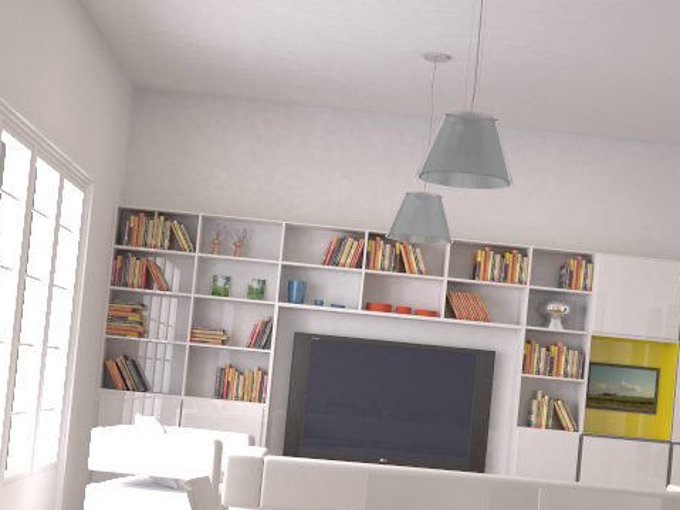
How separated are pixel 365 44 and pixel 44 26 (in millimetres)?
2225

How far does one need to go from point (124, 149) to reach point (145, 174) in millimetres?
331

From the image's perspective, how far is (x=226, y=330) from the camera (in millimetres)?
10331

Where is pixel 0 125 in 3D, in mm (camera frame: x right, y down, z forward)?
(-1707, -645, 6478)

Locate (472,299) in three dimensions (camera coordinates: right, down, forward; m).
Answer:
(1.07, 0.36, 10.16)

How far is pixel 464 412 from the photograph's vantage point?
10.2m

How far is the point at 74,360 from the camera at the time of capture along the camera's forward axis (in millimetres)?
8772

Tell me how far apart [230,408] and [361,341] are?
119 cm

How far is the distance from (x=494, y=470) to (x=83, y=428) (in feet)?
11.0

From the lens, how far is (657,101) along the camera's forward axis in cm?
922

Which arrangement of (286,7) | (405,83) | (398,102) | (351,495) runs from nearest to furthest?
(351,495), (286,7), (405,83), (398,102)

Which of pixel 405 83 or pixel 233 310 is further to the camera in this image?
pixel 233 310

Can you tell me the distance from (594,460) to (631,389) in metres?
0.74

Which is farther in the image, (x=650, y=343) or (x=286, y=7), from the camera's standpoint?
(x=650, y=343)

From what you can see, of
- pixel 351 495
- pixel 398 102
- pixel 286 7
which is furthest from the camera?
pixel 398 102

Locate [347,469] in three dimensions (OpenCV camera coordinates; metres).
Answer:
(0.04, 1.06, 6.18)

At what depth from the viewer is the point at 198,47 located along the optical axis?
9.05 m

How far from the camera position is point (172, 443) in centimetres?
751

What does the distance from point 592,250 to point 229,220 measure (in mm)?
3044

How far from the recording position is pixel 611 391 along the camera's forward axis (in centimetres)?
1034

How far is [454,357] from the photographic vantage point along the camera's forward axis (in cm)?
1027

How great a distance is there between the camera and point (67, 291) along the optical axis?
870 cm

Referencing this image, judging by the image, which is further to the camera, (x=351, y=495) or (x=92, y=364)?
(x=92, y=364)
